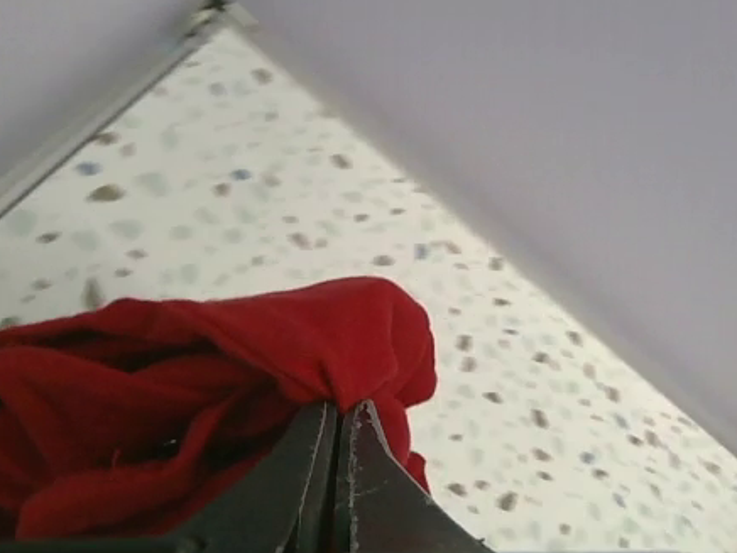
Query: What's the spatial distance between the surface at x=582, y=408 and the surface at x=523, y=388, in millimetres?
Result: 85
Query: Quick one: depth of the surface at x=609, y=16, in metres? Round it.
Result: 0.57
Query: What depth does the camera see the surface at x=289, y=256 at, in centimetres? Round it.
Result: 60
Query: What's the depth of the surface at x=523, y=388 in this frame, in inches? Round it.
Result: 27
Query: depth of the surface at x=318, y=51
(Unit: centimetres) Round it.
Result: 70
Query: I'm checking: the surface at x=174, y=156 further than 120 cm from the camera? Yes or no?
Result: no
